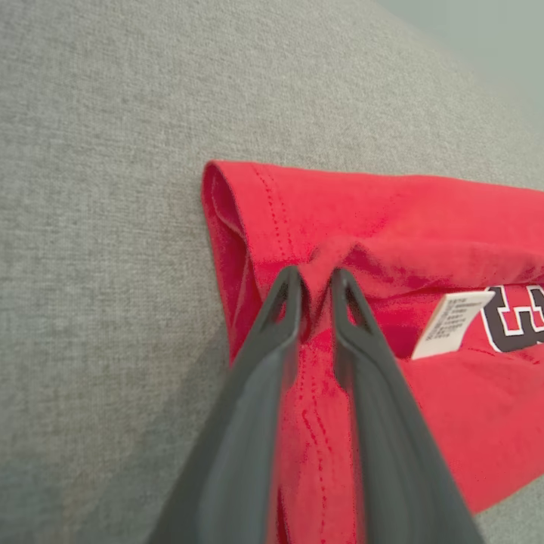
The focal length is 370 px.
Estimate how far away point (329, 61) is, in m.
0.21
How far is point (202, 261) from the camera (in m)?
0.12
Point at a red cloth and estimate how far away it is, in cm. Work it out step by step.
Location: (520, 399)
Edge pixels: (415, 176), (494, 502)
Span in pixels = √((494 − 415)² + (502 − 176)²) = 335 px
Physical span ≈ 14.5 cm
Depth = focal length × physical span ÷ span in pixels = 370 × 14.5 ÷ 335 = 16.0 cm
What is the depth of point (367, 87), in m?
0.22
